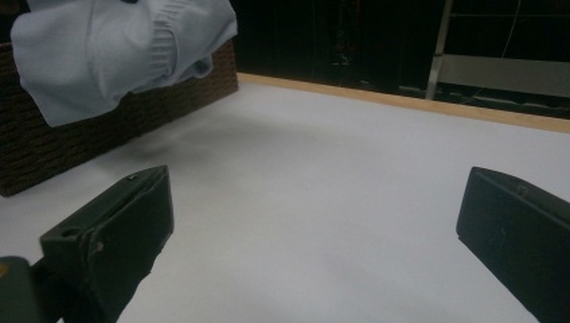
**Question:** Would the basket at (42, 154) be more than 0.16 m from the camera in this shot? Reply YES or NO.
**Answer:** YES

